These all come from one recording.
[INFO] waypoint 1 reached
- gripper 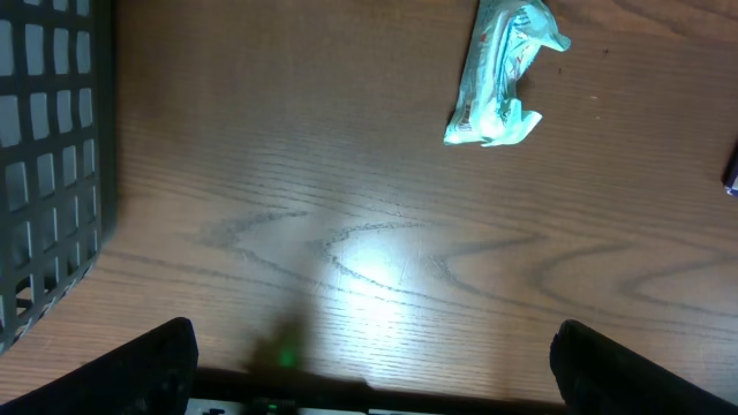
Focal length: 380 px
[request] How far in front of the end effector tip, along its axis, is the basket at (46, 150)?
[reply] around 14.6 centimeters
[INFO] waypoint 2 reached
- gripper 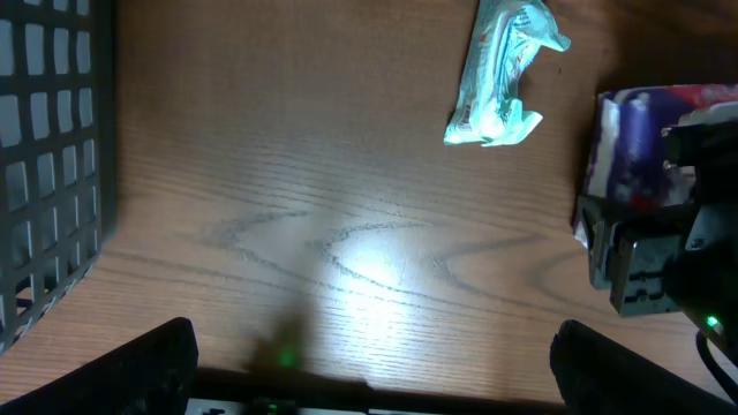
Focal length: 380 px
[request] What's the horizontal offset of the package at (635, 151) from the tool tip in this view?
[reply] 20.6 centimeters to the right
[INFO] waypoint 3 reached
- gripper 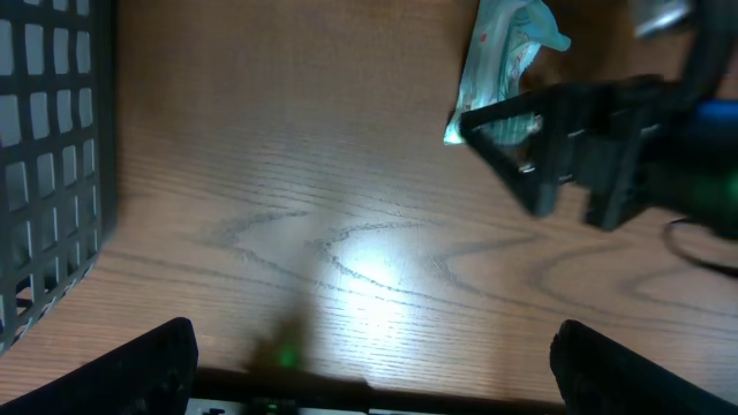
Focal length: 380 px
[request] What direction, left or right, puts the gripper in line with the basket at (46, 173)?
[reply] left
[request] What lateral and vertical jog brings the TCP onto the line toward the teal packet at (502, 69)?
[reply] 9.0 centimeters to the right, 4.5 centimeters up
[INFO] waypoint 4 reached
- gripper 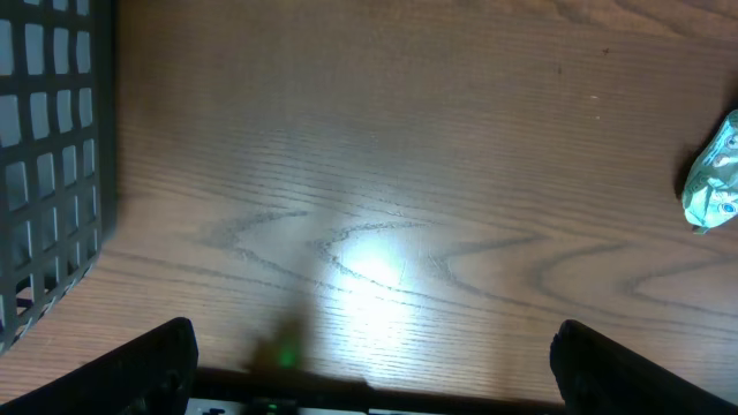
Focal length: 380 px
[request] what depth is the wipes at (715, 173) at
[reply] around 30.7 centimeters
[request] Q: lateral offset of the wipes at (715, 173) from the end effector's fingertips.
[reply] 28.5 centimeters to the right
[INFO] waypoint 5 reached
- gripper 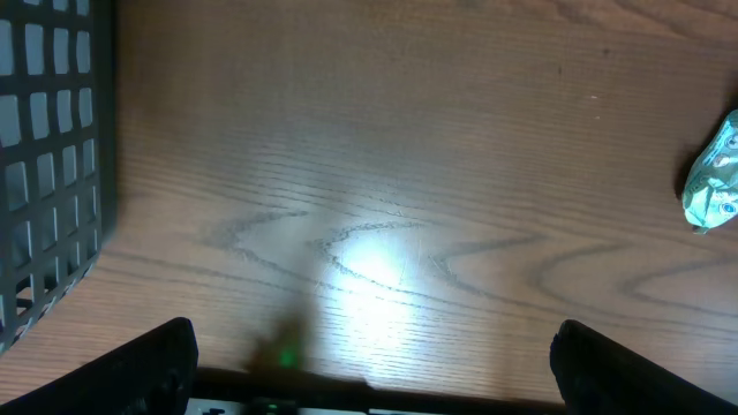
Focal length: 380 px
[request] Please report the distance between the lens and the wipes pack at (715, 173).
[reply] around 31.0 centimeters
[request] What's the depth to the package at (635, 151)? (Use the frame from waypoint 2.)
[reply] around 29.1 centimeters
